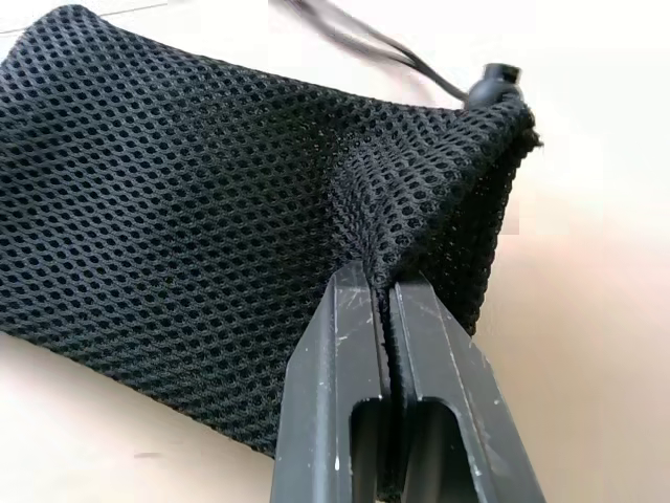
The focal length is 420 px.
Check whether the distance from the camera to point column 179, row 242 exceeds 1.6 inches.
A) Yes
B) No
A
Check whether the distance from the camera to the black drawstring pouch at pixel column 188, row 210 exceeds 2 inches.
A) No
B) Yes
B
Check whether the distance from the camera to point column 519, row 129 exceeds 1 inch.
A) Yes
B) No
A
